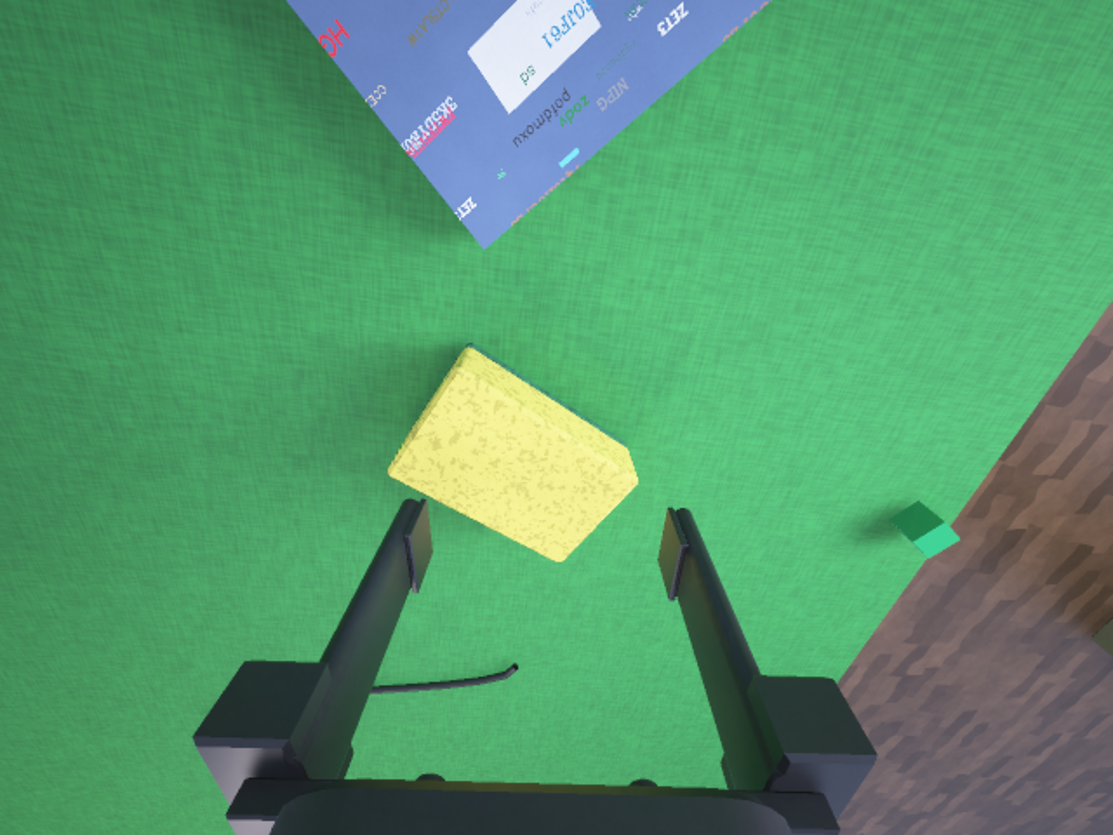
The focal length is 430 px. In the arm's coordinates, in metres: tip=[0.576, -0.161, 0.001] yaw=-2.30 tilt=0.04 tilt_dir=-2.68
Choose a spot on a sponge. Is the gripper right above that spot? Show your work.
Sponge: at (513, 456)
Going straight down, the gripper lands at: (545, 451)
Gap right in the picture ≈ -0.014 m
Gap up in the picture ≈ -0.003 m
Picture right, in the arm's axes = (cos(yaw), sin(yaw)) = (cos(-2.30), sin(-2.30)) = (-0.666, -0.746)
Picture up, in the arm's axes = (-sin(yaw), cos(yaw)) = (0.746, -0.666)
Move = gap right · picture right + gap up · picture up = -0.014 · (-0.666, -0.746) + (-0.003) · (0.746, -0.666) = (0.007, 0.012) m
Target = tip + move = (0.576, -0.161) + (0.007, 0.012) = (0.583, -0.149) m
Length of the move = √(0.007² + 0.012²) = 0.014 m
Lined up (within 0.02 m)? 0.014 < 0.02, so yes
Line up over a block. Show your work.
Block: at (924, 529)
Going straight down, the gripper lands at: (545, 451)
Gap right in the picture ≈ 0.220 m
Gap up in the picture ≈ -0.060 m
Picture right, in the arm's axes = (cos(yaw), sin(yaw)) = (cos(-2.30), sin(-2.30)) = (-0.666, -0.746)
Picture up, in the arm's axes = (-sin(yaw), cos(yaw)) = (0.746, -0.666)
Move = gap right · picture right + gap up · picture up = 0.220 · (-0.666, -0.746) + (-0.060) · (0.746, -0.666) = (-0.191, -0.124) m
Target = tip + move = (0.576, -0.161) + (-0.191, -0.124) = (0.385, -0.285) m
Length of the move = √((-0.191)² + (-0.124)²) = 0.228 m
Lined up to begin with (within 0.02 m)? 0.228 ≥ 0.02, so no
